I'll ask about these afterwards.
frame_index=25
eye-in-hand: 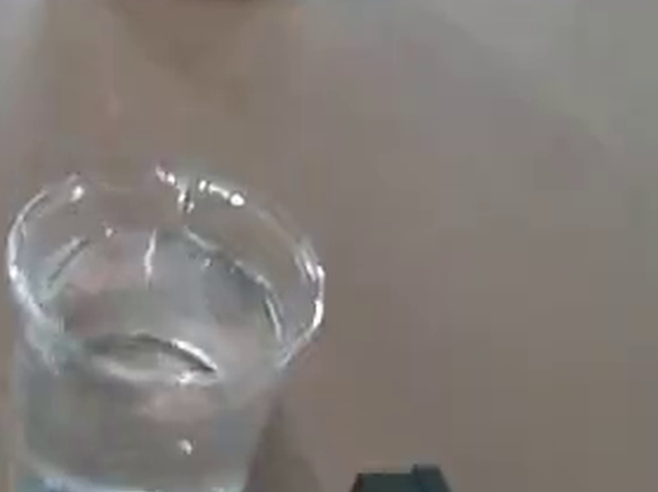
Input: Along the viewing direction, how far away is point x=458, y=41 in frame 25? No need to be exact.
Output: ~43 centimetres
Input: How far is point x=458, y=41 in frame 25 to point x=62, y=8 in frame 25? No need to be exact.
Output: ~18 centimetres
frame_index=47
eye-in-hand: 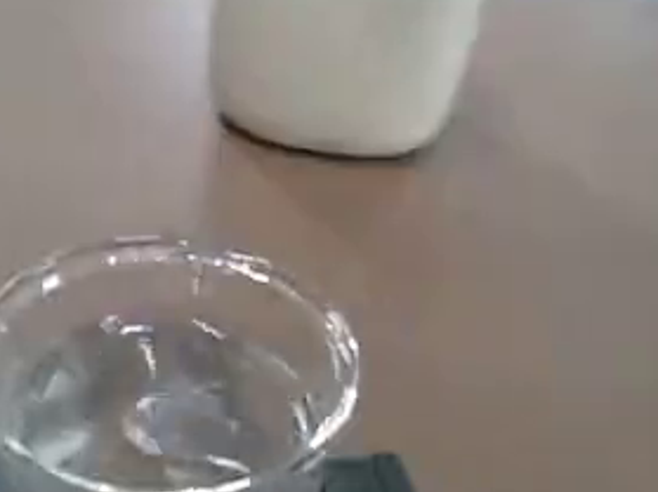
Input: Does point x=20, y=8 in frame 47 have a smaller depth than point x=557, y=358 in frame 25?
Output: No
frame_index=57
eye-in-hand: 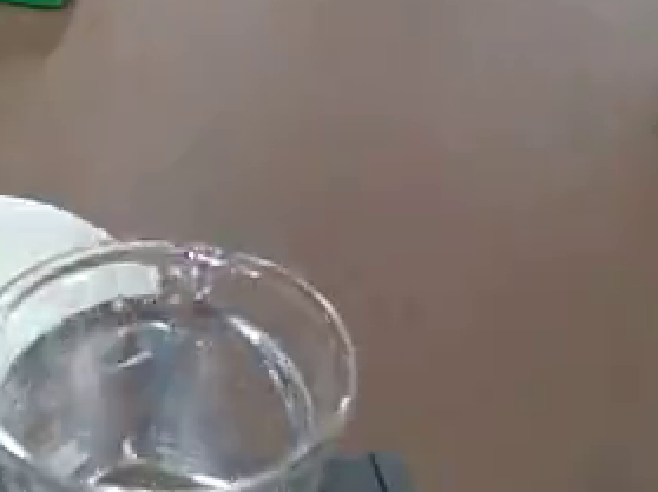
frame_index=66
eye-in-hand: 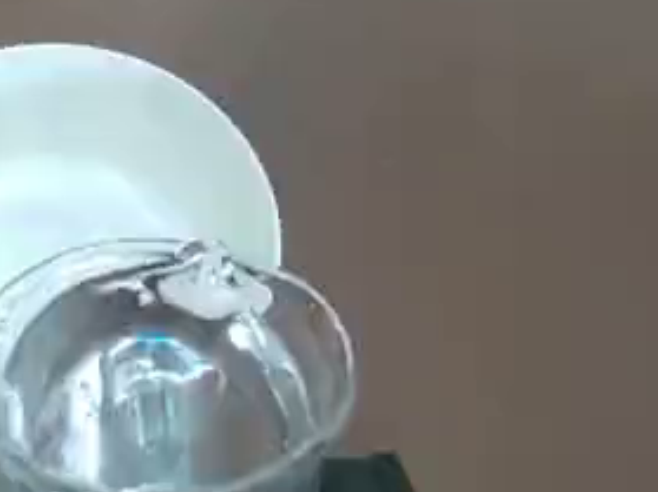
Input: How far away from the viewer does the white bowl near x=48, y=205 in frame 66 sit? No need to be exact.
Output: ~28 centimetres
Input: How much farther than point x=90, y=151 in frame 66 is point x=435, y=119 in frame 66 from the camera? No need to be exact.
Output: ~7 centimetres
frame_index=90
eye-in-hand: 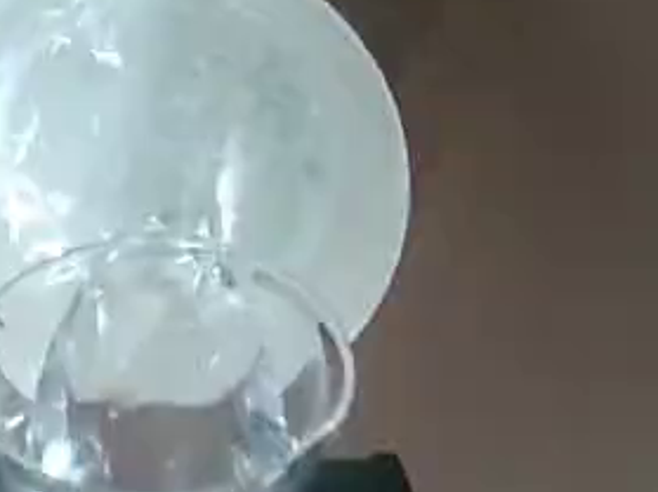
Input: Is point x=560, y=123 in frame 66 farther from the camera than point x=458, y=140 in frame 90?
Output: Yes
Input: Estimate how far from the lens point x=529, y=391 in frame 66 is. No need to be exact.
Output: ~32 centimetres
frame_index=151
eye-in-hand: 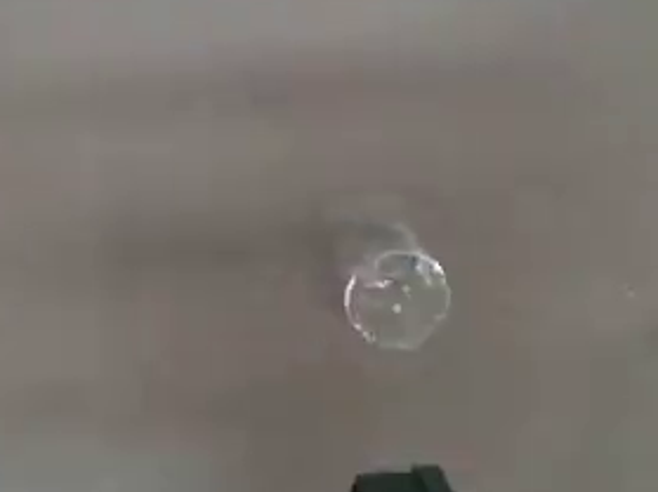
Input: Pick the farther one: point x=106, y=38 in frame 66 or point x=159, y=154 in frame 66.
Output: Point x=106, y=38 in frame 66
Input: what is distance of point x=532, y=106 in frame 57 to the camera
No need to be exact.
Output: ~52 centimetres
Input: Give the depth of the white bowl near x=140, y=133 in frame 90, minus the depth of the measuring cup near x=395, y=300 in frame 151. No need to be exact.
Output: -37 centimetres
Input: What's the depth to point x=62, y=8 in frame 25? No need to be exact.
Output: ~36 centimetres
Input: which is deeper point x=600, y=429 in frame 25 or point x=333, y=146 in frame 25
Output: Point x=333, y=146 in frame 25
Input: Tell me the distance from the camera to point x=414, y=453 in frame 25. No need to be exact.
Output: ~24 centimetres
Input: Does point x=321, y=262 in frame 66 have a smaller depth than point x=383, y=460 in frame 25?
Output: No
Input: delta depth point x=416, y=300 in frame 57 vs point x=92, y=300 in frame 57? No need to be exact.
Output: ~24 centimetres
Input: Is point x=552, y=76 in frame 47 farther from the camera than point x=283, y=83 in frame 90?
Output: Yes
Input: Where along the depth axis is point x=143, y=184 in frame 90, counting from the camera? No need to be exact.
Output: ~23 centimetres
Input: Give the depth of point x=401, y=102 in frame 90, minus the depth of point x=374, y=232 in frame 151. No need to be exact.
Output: -34 centimetres
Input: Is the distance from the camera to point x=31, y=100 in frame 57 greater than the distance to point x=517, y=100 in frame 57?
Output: No
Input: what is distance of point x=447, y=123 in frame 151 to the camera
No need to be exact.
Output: ~57 centimetres
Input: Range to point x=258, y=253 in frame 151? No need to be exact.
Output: ~58 centimetres
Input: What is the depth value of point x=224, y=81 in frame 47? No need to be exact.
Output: ~44 centimetres
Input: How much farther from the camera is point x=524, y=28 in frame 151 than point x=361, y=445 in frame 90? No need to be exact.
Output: 27 centimetres
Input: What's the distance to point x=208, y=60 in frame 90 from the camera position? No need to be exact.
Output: ~22 centimetres
